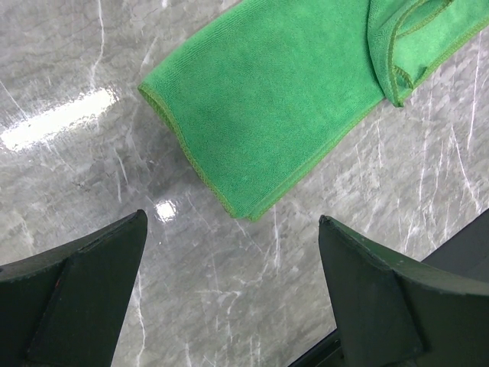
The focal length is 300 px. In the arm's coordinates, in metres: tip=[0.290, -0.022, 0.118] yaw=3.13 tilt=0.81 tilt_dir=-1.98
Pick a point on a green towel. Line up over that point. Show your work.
Green towel: at (263, 91)
Spot straight below the gripper: (188, 188)
Error right in the picture ≈ 0.064 m
Error up in the picture ≈ 0.082 m
Picture right, in the arm's axes = (cos(yaw), sin(yaw)) = (cos(3.13), sin(3.13)) = (-1.000, 0.012)
Picture up, in the arm's axes = (-sin(yaw), cos(yaw)) = (-0.012, -1.000)
Move = error right × picture right + error up × picture up = 0.064 × (-1.000, 0.012) + 0.082 × (-0.012, -1.000) = (-0.065, -0.081) m
Target = tip + move = (0.290, -0.022) + (-0.065, -0.081) = (0.225, -0.103) m
Length of the move = √((-0.065)² + (-0.081)²) = 0.104 m
Lined up already (within 0.02 m)? 0.104 ≥ 0.02, so no
